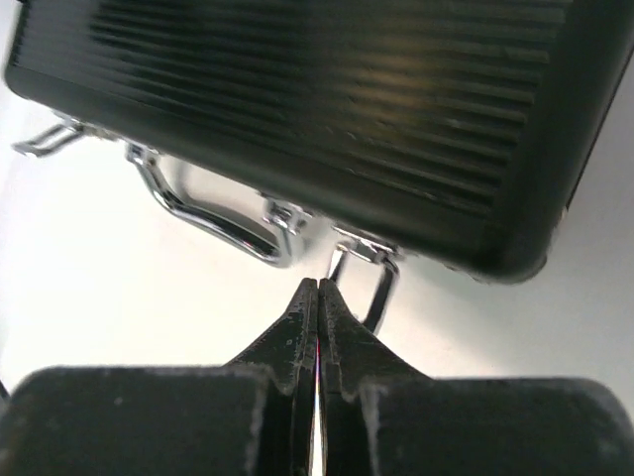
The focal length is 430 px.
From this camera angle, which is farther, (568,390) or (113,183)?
(113,183)

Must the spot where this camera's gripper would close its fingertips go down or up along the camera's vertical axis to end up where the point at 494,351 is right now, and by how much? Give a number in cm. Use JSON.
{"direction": "down", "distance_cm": 2.6}

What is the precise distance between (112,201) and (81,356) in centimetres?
10.9

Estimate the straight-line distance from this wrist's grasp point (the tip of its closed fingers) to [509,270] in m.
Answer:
0.062

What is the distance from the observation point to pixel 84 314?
297 millimetres

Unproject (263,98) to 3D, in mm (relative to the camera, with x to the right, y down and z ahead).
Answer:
(-20, -51, 155)

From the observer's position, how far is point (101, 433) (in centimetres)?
3.1

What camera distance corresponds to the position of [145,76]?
0.599ft

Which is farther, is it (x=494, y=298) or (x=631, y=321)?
(x=494, y=298)

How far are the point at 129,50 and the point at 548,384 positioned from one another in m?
0.210

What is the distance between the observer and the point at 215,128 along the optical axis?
162mm

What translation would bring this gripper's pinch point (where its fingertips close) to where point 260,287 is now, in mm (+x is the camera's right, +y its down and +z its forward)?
(-30, 8, 70)

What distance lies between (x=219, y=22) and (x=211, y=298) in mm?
138

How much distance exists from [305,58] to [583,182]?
0.352 feet

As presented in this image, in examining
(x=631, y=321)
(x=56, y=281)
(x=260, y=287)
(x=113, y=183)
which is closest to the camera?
(x=631, y=321)

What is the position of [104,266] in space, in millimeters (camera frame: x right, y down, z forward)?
(-143, 19, 289)

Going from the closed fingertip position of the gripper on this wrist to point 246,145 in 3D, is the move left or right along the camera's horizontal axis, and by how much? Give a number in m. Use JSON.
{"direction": "left", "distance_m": 0.027}

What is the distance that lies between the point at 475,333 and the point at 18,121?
0.403 metres

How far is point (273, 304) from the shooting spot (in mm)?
214

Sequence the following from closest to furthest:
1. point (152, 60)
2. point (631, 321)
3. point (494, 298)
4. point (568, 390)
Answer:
point (568, 390) < point (631, 321) < point (494, 298) < point (152, 60)

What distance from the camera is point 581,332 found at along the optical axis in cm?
14.5

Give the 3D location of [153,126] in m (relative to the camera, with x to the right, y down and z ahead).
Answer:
(-0.069, -0.047, 0.179)

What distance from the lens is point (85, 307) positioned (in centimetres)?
29.8

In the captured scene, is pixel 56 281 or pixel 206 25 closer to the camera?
pixel 206 25

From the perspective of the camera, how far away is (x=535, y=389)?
1.29 inches

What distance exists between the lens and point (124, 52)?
191 millimetres

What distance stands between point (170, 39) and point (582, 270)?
0.597ft
